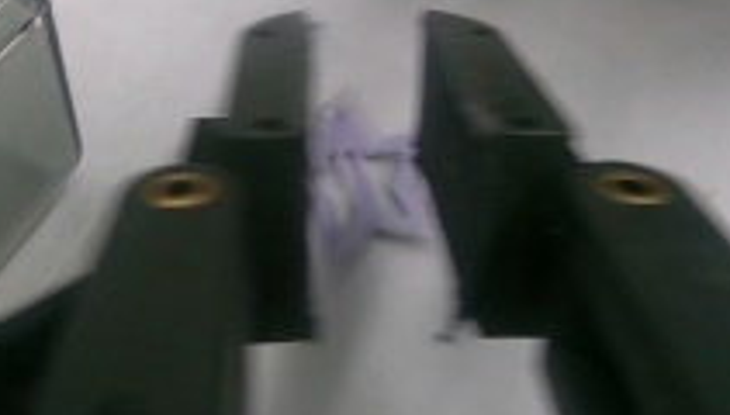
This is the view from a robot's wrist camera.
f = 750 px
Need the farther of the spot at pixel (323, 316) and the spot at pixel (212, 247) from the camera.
the spot at pixel (323, 316)
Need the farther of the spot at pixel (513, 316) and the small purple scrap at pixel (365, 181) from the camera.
the small purple scrap at pixel (365, 181)
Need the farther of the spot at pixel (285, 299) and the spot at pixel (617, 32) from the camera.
the spot at pixel (617, 32)
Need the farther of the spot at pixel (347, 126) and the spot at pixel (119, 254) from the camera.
the spot at pixel (347, 126)
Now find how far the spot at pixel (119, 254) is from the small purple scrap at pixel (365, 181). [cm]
7.3 cm
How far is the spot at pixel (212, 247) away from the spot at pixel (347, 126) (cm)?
7.6 cm
